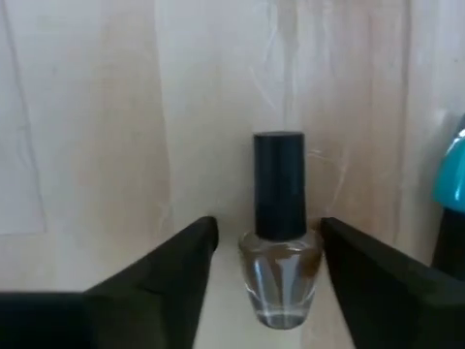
### Ignore everything else; how wide is the black cap at (x=279, y=145) (mm)? No need to be exact.
I'd put it at 13 mm.

### How long is the black cap at (x=279, y=145) in reality (mm)? No need to be exact.
Roughly 29 mm.

